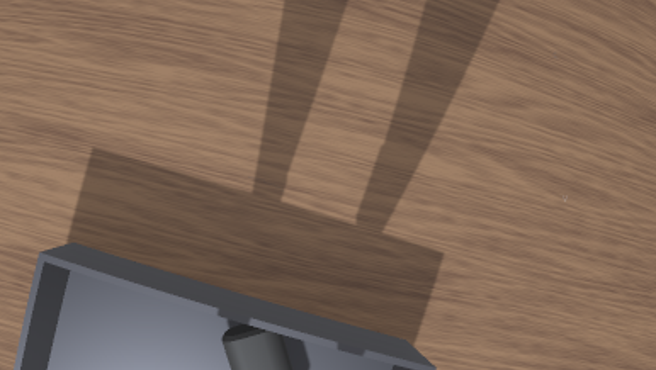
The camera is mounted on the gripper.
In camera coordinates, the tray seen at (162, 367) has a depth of 20.9 cm.
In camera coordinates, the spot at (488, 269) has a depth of 23.4 cm.
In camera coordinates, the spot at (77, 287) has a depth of 20.4 cm.
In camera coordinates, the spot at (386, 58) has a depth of 22.8 cm.
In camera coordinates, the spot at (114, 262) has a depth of 19.6 cm.
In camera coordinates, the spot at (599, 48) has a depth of 24.6 cm.
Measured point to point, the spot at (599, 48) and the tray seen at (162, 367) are 25.0 cm apart.
